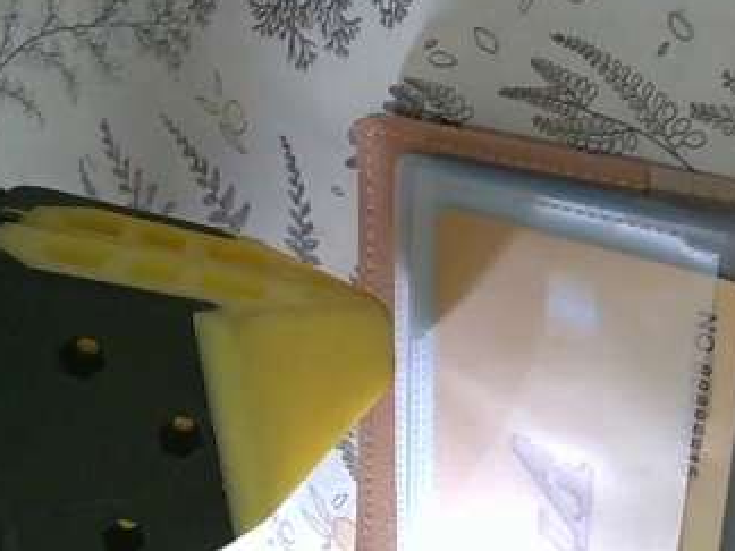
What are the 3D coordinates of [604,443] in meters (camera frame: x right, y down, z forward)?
(0.036, 0.025, 0.131)

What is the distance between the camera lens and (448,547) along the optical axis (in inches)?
6.61

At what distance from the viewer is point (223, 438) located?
0.425 feet

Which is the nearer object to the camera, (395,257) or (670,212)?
(670,212)

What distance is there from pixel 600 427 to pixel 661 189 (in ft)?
0.121

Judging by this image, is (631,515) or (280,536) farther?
(280,536)

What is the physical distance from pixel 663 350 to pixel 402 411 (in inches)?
2.46

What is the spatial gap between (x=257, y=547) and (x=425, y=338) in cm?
11.6

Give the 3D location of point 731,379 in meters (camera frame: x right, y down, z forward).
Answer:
(0.049, 0.014, 0.114)

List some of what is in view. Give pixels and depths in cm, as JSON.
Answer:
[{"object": "orange-tan credit card", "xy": [572, 400], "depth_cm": 13.3}]

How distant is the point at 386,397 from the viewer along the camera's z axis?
17.7cm

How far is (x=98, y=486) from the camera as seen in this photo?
5.07 inches

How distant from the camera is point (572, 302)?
5.04 inches

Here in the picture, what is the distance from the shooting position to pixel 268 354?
130 millimetres

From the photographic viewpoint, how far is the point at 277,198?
0.195m

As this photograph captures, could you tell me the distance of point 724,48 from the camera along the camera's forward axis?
11.6cm

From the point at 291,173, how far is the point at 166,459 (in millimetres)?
78

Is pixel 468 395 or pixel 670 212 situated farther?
pixel 468 395
